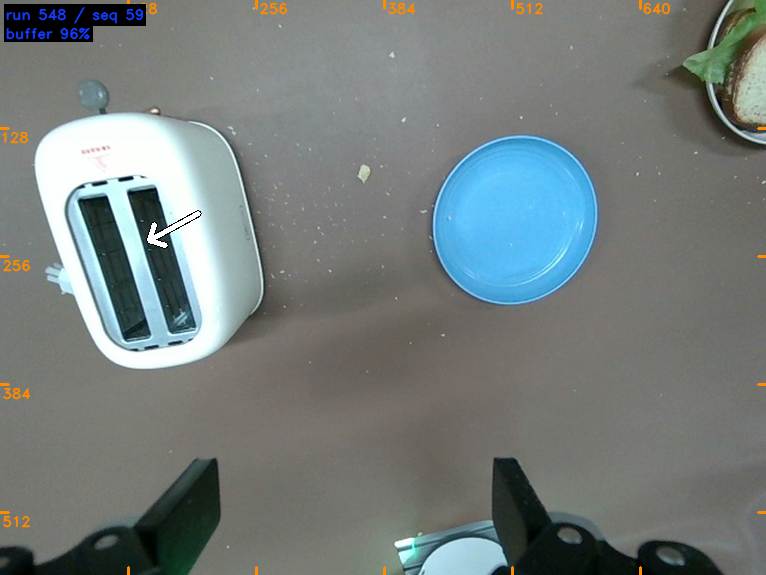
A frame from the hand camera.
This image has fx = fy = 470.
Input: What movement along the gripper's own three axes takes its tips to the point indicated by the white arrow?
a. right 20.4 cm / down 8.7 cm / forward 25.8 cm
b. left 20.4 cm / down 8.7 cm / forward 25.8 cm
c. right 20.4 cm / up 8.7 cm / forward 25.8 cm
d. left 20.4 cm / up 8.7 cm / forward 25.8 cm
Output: d
